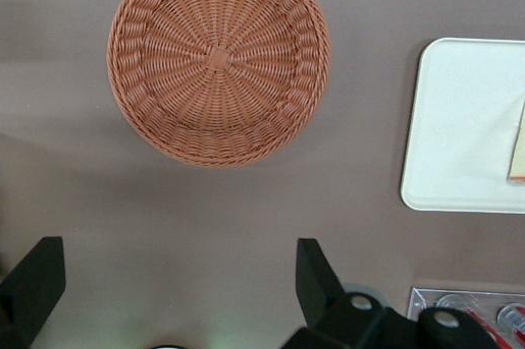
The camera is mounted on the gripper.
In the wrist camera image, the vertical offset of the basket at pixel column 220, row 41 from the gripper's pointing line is 9.2 centimeters up.
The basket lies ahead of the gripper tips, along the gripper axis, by 41.3 centimeters.
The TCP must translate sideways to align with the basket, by 2.6 centimeters to the right.
